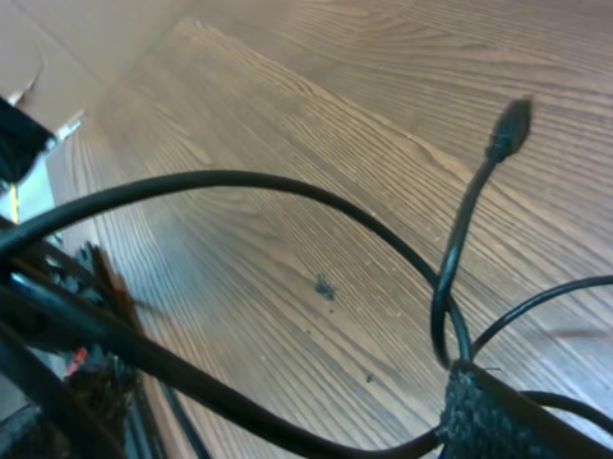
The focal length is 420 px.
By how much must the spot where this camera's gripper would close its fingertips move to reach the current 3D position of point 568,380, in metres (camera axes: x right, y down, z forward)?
(0.162, 0.057, 0.159)

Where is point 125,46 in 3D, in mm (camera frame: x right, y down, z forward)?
(-374, -379, 837)

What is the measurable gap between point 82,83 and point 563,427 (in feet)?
3.186

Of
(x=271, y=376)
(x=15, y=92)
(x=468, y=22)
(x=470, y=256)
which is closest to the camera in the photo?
(x=470, y=256)

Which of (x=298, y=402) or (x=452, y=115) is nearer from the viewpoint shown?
(x=298, y=402)

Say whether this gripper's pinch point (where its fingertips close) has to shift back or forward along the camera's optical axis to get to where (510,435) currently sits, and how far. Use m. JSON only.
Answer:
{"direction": "back", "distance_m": 0.024}

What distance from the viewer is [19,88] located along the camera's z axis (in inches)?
30.59

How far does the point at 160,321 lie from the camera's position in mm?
446

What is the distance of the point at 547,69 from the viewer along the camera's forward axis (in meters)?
0.368

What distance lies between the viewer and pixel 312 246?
0.396m

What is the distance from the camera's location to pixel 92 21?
78.5 centimetres

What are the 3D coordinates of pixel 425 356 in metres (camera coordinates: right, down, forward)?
(0.085, 0.091, 0.299)

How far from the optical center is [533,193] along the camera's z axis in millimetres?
320

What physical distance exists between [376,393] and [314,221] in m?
0.172

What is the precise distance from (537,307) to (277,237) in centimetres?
23.7

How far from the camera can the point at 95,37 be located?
0.801m

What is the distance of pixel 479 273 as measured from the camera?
0.310 m

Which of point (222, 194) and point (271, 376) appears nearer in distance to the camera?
point (271, 376)

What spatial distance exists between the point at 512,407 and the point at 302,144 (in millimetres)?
424

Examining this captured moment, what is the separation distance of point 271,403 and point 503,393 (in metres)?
0.292

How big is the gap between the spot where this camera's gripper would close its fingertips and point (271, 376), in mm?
272

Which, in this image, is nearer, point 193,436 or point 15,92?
point 193,436

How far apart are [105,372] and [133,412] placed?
355 millimetres

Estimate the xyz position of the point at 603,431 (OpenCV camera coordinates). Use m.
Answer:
(0.166, 0.113, 0.236)

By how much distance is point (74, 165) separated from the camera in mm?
756

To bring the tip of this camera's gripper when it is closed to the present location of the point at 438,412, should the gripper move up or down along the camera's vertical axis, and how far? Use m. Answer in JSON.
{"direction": "down", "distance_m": 0.088}

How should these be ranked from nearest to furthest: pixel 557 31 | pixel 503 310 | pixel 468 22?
pixel 503 310 → pixel 557 31 → pixel 468 22
